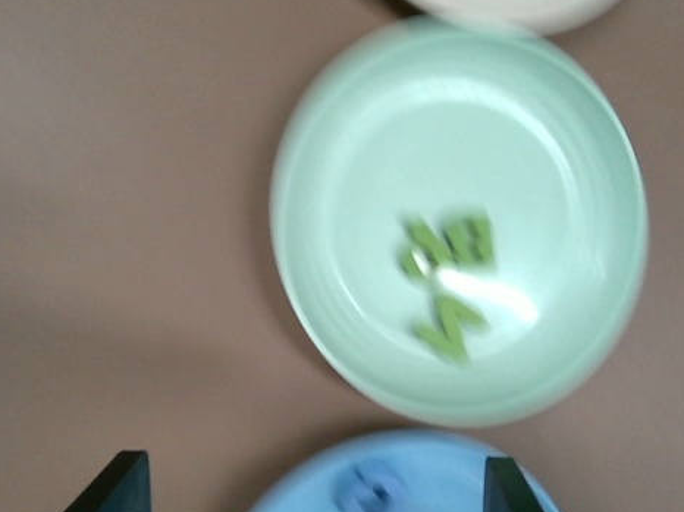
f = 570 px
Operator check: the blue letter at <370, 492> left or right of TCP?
Right.
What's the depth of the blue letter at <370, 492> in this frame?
Roughly 29.7 cm.
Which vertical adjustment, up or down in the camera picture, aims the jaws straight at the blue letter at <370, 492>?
Down.
